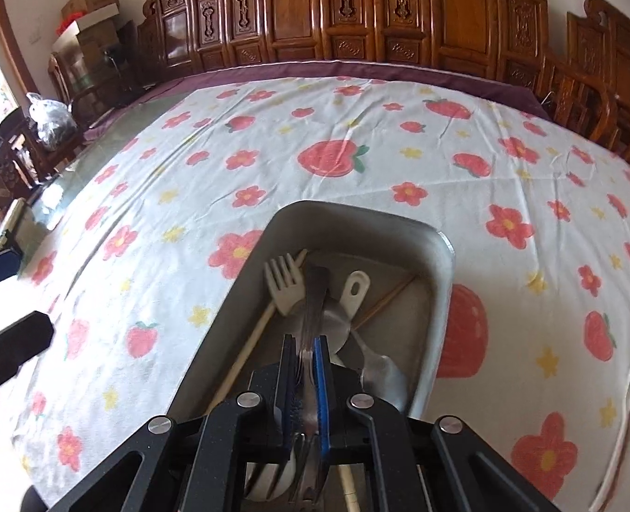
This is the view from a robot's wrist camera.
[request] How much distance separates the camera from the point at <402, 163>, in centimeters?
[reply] Seen from the camera, the point at <402, 163> lies at a depth of 30.2 centimeters.
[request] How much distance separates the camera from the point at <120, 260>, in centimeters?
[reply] Seen from the camera, the point at <120, 260> lies at a depth of 26.5 centimeters.
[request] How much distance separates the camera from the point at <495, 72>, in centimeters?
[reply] Seen from the camera, the point at <495, 72> lies at a depth of 75.7 centimeters.
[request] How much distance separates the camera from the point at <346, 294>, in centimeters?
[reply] Seen from the camera, the point at <346, 294> lies at a depth of 19.4 centimeters.
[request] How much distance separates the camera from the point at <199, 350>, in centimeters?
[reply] Seen from the camera, the point at <199, 350> lies at a depth of 13.8 centimeters.
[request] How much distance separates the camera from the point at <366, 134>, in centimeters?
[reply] Seen from the camera, the point at <366, 134> lies at a depth of 34.5 centimeters.
